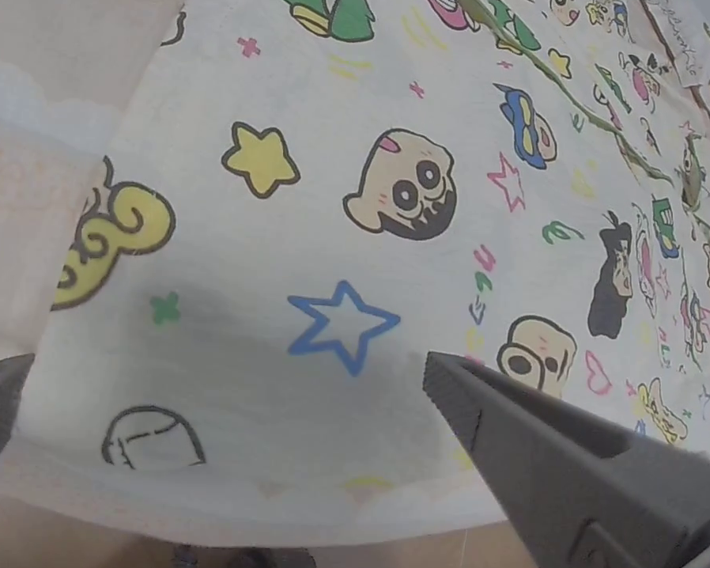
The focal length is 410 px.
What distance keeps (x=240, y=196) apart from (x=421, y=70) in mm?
100

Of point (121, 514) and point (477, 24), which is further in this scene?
point (477, 24)

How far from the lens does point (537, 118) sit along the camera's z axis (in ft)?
0.65

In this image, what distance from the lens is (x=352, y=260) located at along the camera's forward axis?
11.3cm

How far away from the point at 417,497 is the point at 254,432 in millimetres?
49

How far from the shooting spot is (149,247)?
8.4 cm

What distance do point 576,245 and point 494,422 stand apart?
126 mm

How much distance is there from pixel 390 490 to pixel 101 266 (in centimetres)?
8.9

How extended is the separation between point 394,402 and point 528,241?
0.09 meters

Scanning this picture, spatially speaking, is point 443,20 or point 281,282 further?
point 443,20

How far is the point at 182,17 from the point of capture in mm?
98

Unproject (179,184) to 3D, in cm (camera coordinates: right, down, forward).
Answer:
(-4.1, -2.3, 8.9)

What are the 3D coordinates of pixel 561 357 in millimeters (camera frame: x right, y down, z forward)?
(77, 30, 157)

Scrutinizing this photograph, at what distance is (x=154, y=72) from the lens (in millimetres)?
91

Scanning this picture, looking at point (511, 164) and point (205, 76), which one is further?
point (511, 164)

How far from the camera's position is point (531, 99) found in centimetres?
20.1

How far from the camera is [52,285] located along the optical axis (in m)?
0.07

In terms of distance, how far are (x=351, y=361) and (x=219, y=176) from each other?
2.23 inches

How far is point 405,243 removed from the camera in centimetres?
12.5

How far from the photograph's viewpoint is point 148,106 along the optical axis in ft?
0.29

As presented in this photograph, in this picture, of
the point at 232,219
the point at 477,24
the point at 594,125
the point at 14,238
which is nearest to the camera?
the point at 14,238

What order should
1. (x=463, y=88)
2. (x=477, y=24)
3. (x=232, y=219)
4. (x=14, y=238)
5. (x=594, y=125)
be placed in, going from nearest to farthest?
(x=14, y=238) < (x=232, y=219) < (x=463, y=88) < (x=477, y=24) < (x=594, y=125)

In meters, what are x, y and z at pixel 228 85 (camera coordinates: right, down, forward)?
(-0.033, -0.054, 0.100)
